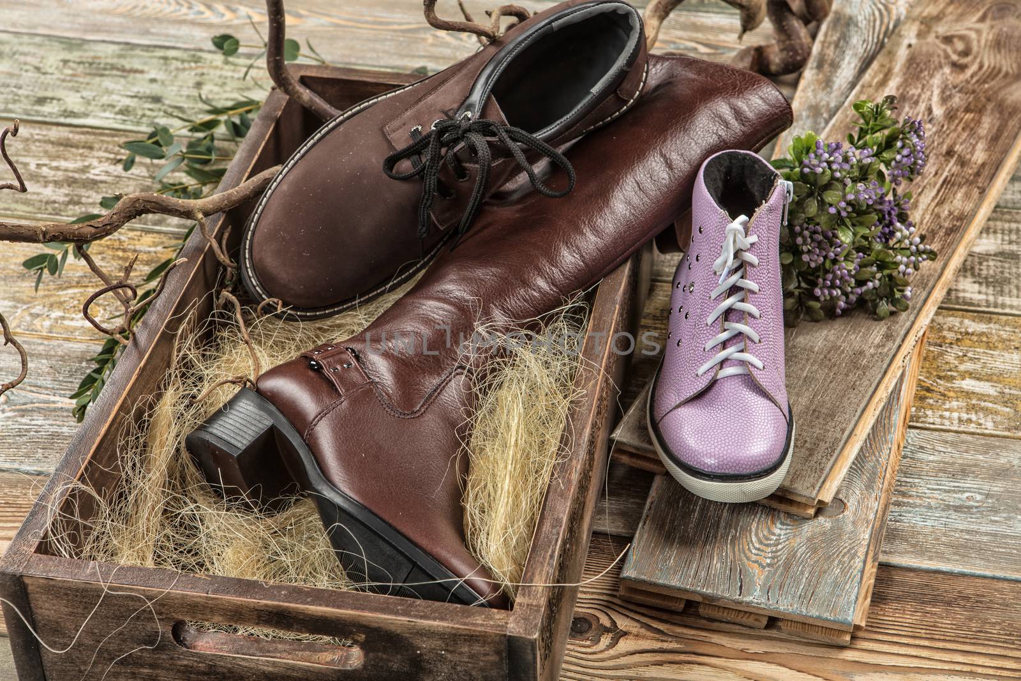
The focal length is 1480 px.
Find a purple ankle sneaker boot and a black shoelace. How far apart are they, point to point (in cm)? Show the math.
Purple ankle sneaker boot: pixel (728, 341), depth ~ 91.8 cm
Black shoelace: pixel (479, 144), depth ~ 91.7 cm
Difference across the image ~ 19.7 cm
Depth difference = 91.8 - 91.7 = 0.1 cm
Total distance = sqrt(difference across the image**2 + depth difference**2) = sqrt(19.7**2 + 0.1**2) = 19.7 cm
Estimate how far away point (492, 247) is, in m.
0.941
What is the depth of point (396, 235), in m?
0.960
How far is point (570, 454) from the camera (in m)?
0.819
